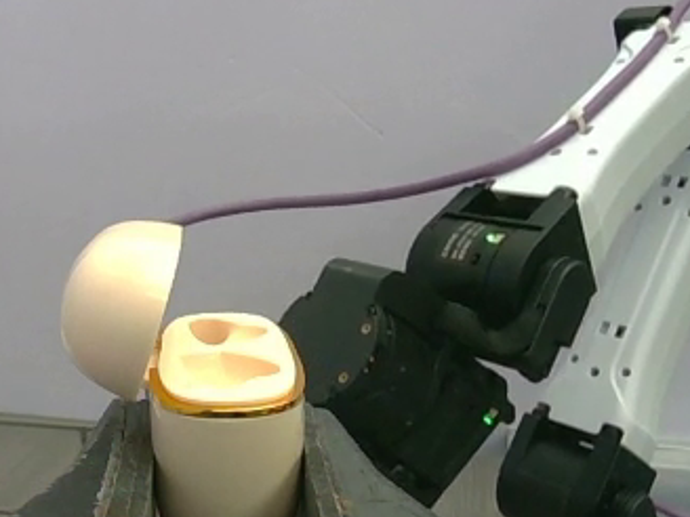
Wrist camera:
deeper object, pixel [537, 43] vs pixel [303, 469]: Pixel [537, 43].
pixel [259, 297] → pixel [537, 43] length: 14.1 inches.
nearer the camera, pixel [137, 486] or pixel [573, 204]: Pixel [137, 486].
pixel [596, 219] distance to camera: 16.7 inches.
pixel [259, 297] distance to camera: 34.0 inches.
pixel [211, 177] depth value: 33.3 inches.
